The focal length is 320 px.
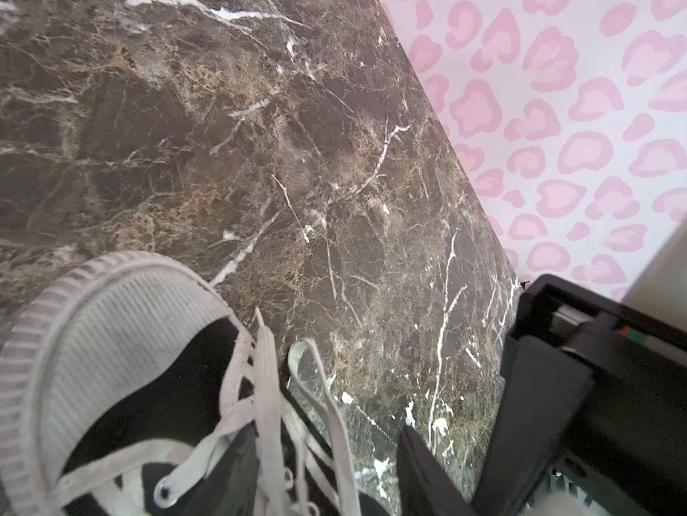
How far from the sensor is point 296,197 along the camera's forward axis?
0.252 meters

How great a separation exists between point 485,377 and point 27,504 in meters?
0.430

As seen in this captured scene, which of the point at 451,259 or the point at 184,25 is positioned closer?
the point at 184,25

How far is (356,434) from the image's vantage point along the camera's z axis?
0.229m

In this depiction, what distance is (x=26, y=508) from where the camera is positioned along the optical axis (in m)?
0.089

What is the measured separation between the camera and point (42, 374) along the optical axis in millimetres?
93

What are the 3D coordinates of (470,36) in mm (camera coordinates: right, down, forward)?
(207, -337, 537)

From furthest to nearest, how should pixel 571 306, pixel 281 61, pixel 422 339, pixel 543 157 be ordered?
pixel 543 157 > pixel 422 339 > pixel 281 61 > pixel 571 306

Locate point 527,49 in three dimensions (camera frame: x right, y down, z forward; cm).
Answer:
(28.5, -30.4, 51.7)

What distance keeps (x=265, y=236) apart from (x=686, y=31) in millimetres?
615

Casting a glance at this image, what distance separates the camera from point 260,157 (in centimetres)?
23.4

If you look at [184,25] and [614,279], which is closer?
[184,25]

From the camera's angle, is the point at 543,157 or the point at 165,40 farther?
the point at 543,157

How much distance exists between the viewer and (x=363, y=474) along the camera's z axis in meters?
0.224

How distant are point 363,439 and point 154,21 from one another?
0.304m

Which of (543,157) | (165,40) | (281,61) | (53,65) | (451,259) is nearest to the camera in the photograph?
(53,65)

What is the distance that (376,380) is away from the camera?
261mm

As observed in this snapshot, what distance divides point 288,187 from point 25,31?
0.160m

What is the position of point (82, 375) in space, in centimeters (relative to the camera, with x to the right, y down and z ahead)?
(-8.7, 3.7, 9.9)

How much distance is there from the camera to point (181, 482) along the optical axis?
107mm

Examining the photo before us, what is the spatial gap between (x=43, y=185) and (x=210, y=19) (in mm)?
176

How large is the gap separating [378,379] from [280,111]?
22.5 centimetres

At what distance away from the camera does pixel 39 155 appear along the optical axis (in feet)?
0.450
